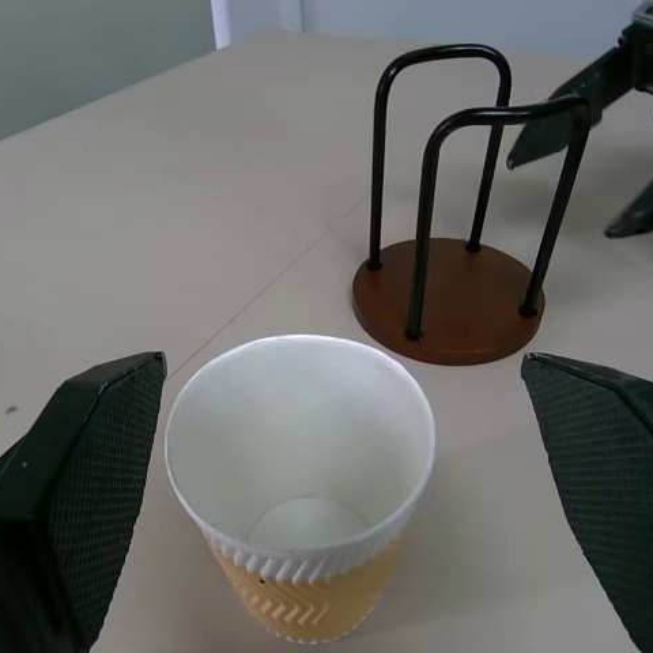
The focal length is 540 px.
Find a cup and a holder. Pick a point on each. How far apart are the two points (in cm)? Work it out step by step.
Cup: pixel (301, 436), depth ≈ 19.2 cm
Holder: pixel (470, 285), depth ≈ 30.8 cm
Offset across the image ≈ 11.8 cm
Depth offset = 30.8 - 19.2 = 11.6 cm
Straight-line distance = √(offset across the image² + depth offset²) = √(11.8² + 11.6²) = 16.5 cm
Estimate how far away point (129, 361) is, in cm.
9.4
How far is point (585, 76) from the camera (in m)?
0.265
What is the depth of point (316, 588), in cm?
13.7
